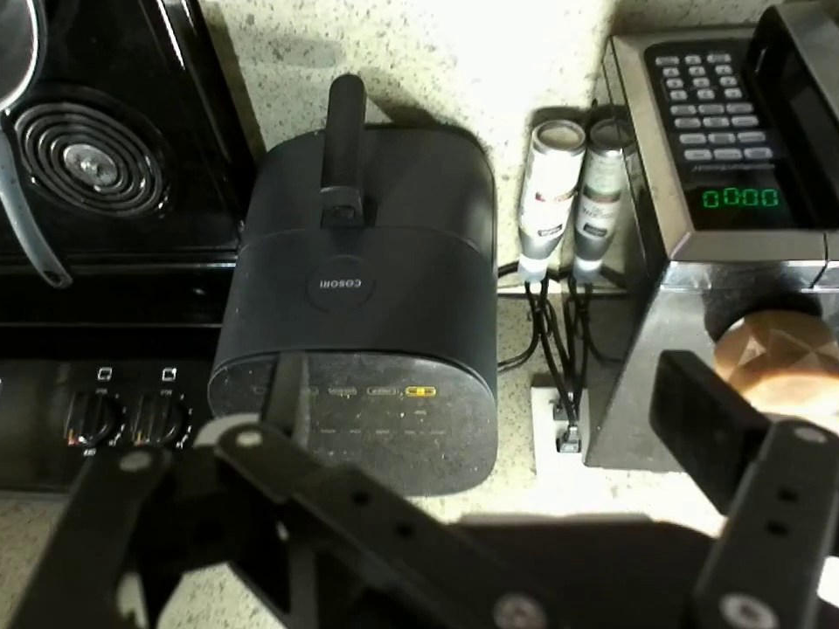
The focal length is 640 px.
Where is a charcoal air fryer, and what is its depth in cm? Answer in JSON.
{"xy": [375, 289], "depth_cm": 51.4}
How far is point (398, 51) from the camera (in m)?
0.578
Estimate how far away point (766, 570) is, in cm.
7.5
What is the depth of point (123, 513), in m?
0.095
